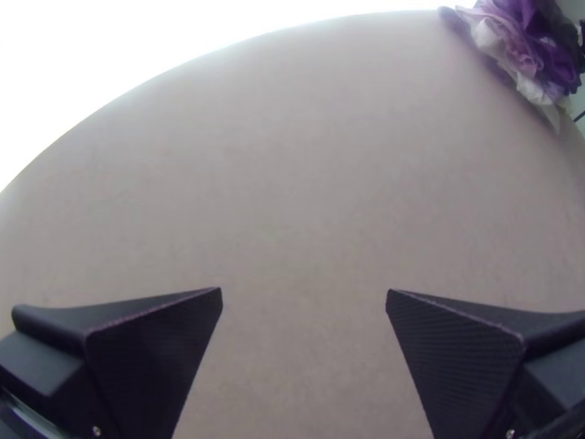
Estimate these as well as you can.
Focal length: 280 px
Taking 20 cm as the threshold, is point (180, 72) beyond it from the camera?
yes
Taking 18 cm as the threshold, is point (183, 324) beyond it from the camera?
no
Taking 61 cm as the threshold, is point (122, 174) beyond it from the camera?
no
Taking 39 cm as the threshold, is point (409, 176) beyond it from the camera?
no
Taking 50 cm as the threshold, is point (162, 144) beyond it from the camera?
no
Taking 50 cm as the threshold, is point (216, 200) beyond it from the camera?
no
